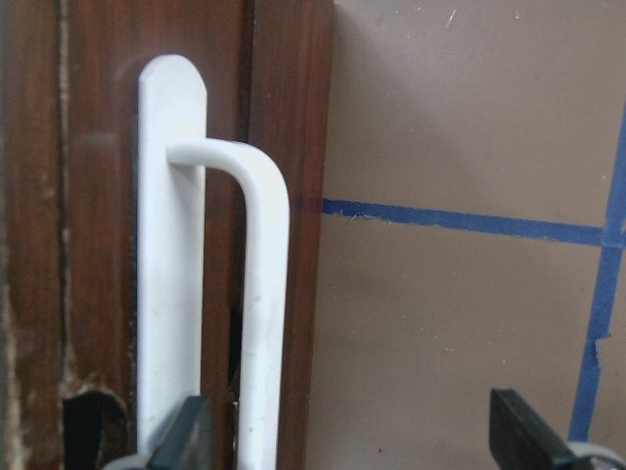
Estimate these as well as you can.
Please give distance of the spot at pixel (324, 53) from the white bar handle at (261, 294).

I'd say 0.177 m.

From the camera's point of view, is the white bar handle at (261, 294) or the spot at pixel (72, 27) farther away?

the white bar handle at (261, 294)

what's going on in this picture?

a gripper is in front of a white bar handle on dark reddish-brown wood, next to a brownish surface with strips of blue tape.

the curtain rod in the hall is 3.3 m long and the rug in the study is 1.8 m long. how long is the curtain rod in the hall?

the curtain rod in the hall is 3.3 m long.

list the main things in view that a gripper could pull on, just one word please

handle

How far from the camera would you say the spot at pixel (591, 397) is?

Estimated at 0.247 m.

